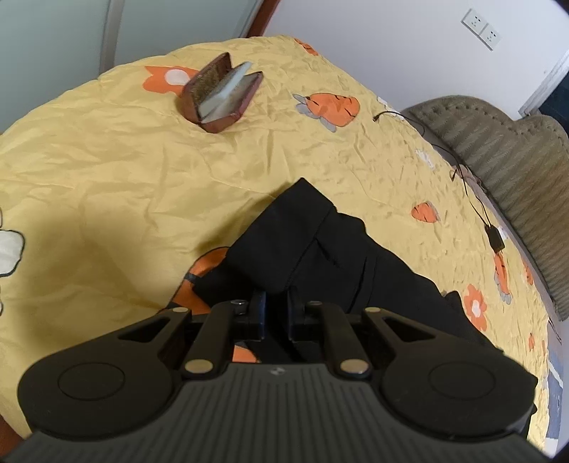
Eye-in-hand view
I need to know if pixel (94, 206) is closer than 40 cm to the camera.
yes
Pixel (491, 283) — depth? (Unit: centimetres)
42.7
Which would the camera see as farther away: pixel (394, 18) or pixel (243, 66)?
pixel (394, 18)
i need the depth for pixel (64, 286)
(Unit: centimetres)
12.8
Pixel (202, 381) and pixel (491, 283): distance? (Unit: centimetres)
61.4
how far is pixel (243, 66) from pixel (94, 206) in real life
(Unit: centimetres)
26.3
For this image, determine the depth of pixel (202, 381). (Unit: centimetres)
5.4
